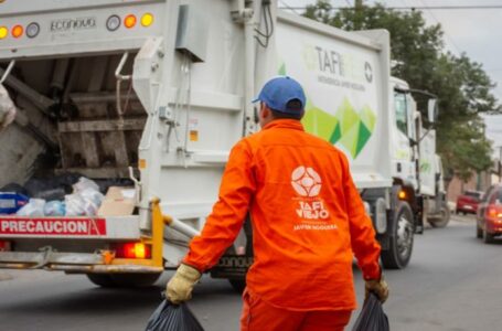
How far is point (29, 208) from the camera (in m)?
7.72
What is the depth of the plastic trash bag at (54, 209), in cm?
764.3
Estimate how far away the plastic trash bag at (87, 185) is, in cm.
805.5
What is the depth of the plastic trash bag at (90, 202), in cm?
759.2
